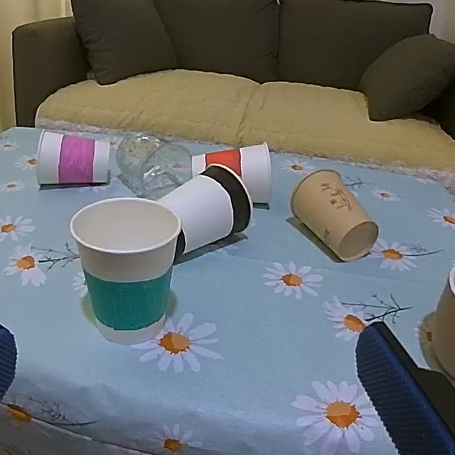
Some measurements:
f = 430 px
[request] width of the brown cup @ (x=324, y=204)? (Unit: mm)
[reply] 55 mm
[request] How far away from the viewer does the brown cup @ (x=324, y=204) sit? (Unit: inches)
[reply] 16.3 in
